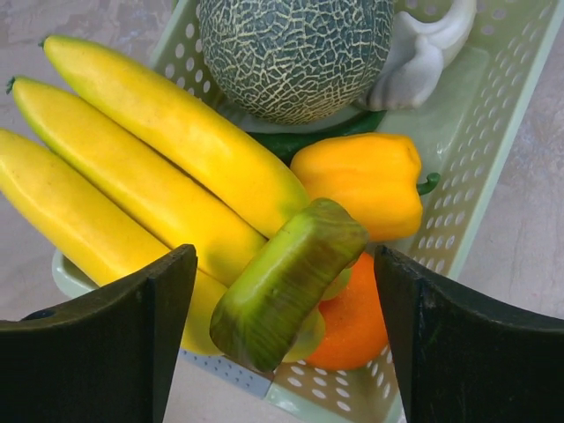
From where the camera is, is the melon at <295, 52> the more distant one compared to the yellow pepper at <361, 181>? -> nope
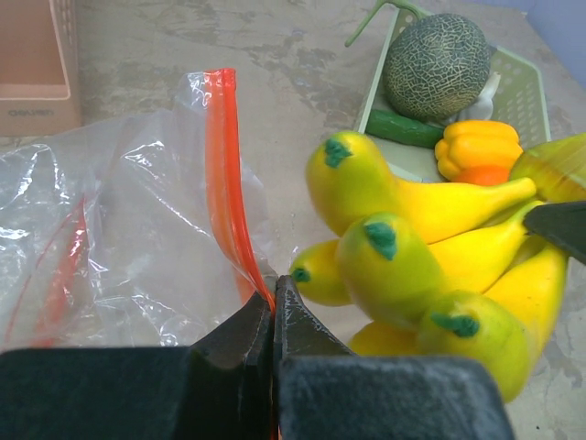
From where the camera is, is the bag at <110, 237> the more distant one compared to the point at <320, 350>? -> yep
